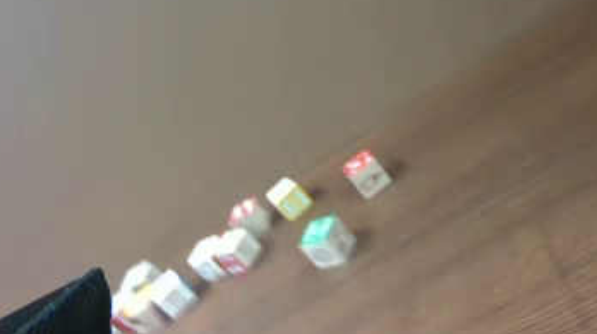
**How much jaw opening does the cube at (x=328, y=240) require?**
about 44 millimetres

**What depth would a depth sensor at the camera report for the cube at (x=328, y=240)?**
about 450 millimetres

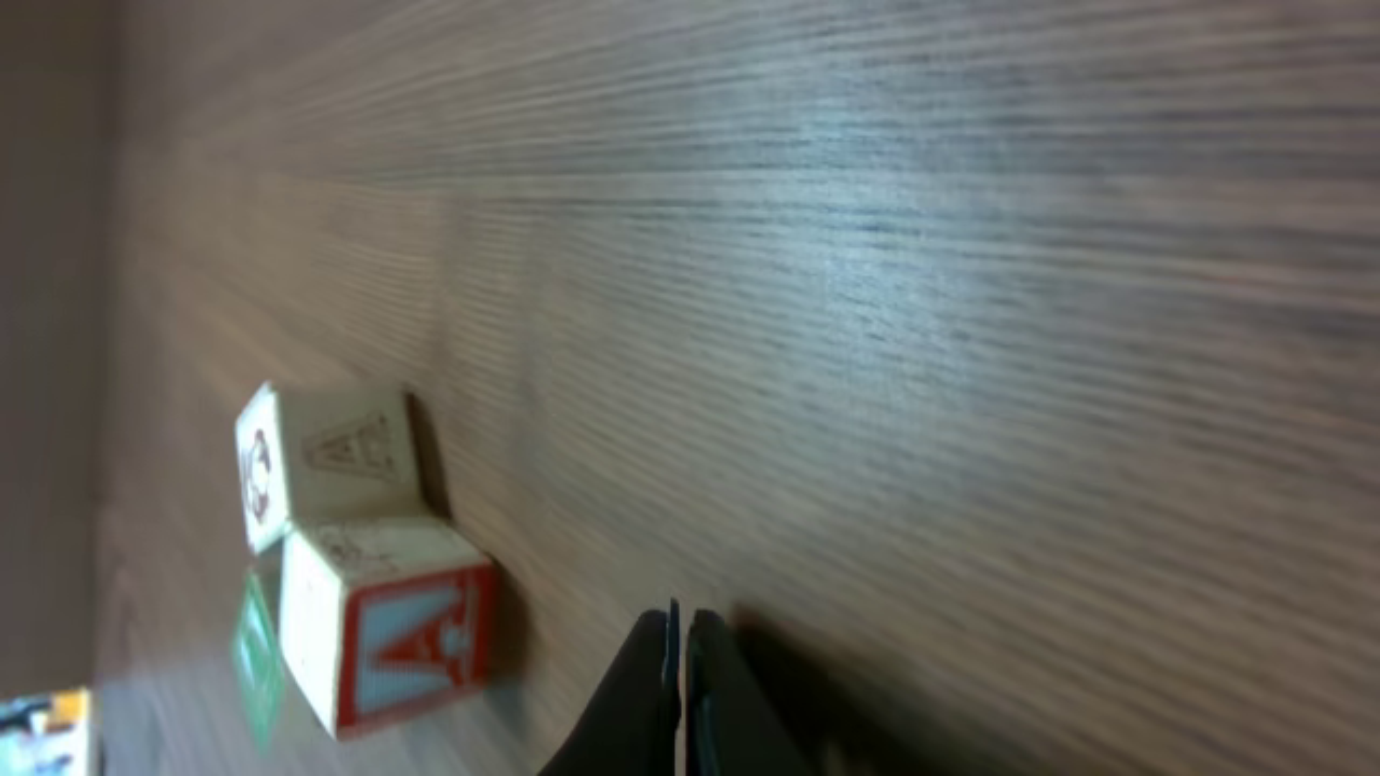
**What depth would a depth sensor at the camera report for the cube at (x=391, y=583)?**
about 120 millimetres

